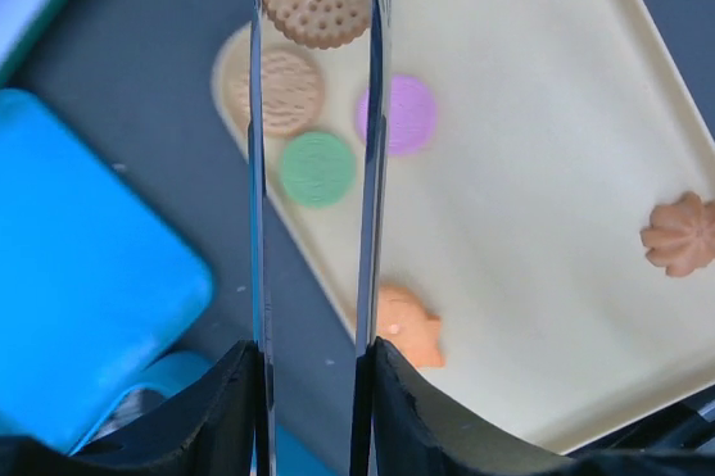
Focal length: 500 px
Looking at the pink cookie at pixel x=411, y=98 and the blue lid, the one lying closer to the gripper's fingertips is the pink cookie.
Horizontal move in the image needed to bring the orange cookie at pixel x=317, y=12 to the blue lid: left.
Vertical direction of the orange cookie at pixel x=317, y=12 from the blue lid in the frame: up
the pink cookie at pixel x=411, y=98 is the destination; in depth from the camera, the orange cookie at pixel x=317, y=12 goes farther
